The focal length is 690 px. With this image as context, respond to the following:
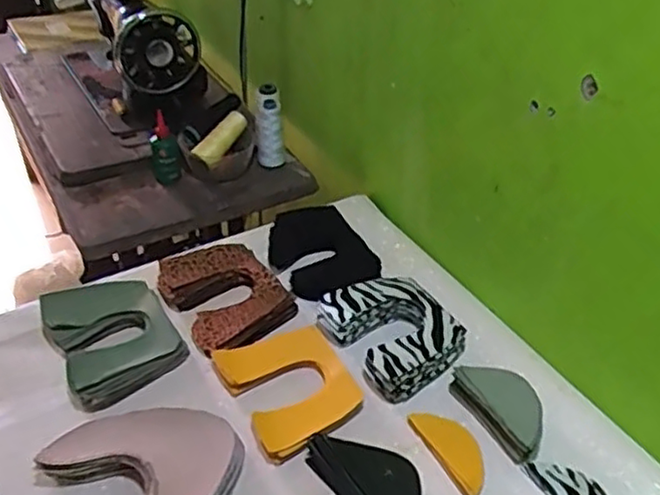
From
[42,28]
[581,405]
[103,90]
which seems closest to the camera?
[581,405]

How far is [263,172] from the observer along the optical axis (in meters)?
1.183

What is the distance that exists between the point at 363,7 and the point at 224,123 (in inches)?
11.72

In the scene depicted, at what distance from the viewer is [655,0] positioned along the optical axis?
0.586 metres

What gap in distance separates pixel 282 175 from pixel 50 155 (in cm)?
40.8

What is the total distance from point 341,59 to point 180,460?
0.696 meters

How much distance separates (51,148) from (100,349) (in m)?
0.551

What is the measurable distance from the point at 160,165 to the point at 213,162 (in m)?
0.084

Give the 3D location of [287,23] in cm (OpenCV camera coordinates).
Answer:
(-7.5, -39.5, 120.5)

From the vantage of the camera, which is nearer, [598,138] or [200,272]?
[598,138]

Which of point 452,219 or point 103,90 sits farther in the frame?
point 103,90

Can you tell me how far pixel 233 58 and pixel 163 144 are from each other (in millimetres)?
399

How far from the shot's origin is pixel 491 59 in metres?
0.789

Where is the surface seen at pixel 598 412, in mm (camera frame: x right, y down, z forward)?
(303, 186, 767)

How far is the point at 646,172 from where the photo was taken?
2.059 ft

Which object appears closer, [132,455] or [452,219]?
[132,455]

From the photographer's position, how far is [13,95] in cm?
142.2

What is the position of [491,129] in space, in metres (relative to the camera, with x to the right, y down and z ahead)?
(0.190, -0.139, 0.801)

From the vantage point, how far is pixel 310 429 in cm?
72.6

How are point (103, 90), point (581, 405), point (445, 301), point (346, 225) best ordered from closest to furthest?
1. point (581, 405)
2. point (445, 301)
3. point (346, 225)
4. point (103, 90)

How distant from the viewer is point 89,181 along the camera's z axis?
1144 millimetres

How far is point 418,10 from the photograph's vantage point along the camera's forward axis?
91.0cm

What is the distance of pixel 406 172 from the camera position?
1.015m
